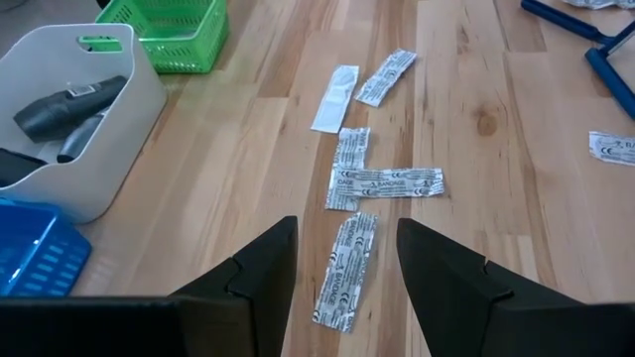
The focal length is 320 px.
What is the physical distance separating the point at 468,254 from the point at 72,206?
0.318m

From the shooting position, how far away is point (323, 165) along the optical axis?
0.298 meters

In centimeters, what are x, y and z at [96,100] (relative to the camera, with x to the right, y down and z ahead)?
(-24.6, -8.9, 35.1)

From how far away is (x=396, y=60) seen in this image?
0.351 meters

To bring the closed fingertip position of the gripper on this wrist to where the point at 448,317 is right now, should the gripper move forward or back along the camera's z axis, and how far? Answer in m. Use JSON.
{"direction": "back", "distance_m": 0.037}

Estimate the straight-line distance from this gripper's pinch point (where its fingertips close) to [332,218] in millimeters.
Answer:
160

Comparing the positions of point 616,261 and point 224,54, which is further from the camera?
point 224,54

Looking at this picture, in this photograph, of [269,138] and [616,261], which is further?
[269,138]

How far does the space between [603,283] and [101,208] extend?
0.408 meters

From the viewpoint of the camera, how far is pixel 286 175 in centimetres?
29.8

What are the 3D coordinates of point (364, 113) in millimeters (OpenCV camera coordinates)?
(45, -68, 323)

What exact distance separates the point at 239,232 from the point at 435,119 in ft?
0.684

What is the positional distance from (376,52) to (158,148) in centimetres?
26.4

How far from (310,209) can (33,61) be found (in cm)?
34.8

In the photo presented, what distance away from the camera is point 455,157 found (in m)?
0.282

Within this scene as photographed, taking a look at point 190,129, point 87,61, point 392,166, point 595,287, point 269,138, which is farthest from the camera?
point 87,61

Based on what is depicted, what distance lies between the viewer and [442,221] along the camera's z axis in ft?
0.832

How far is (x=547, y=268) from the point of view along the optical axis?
0.737 feet

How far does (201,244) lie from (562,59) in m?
0.392

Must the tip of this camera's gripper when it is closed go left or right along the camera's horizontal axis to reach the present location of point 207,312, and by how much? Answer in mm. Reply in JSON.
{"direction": "left", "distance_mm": 24}

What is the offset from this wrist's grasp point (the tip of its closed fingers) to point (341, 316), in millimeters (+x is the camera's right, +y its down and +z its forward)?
(6, 77, 118)

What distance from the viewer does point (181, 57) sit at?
0.368 meters

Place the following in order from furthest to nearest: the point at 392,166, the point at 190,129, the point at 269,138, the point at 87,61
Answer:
1. the point at 87,61
2. the point at 190,129
3. the point at 269,138
4. the point at 392,166

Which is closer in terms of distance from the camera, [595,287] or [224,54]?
[595,287]

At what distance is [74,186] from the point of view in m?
0.267

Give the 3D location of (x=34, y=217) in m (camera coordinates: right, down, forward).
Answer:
(-0.232, 0.030, 0.259)

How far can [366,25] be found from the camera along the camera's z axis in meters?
0.396
